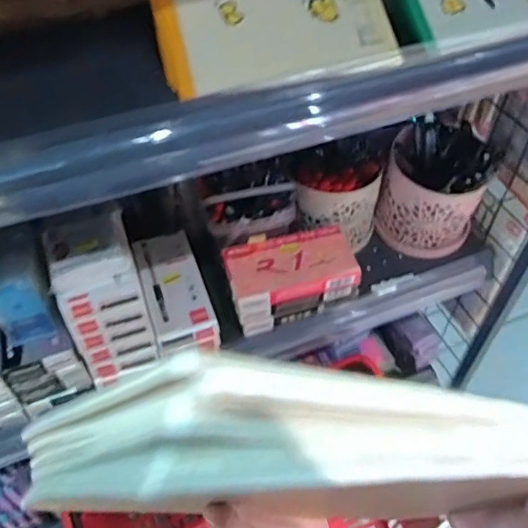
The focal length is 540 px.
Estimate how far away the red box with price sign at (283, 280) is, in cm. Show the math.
Edges: (232, 296), (359, 264)
Real size ≈ 16.3 cm
Apparent size = √((359 − 232)² + (296 − 264)²) = 131 px
Distance = focal length × real size / apparent size = 540 × 16.3 / 131 = 67.2 cm
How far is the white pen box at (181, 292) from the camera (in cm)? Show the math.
Edges: (161, 235), (191, 347)
Real size ≈ 14.0 cm
Apparent size = √((191 − 161)² + (347 − 235)²) = 116 px
Distance = focal length × real size / apparent size = 540 × 14.0 / 116 = 65.2 cm
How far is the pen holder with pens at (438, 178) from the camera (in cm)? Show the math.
Edges: (466, 120), (406, 255)
Real size ≈ 20.2 cm
Apparent size = √((466 − 406)² + (255 − 120)²) = 148 px
Distance = focal length × real size / apparent size = 540 × 20.2 / 148 = 73.7 cm
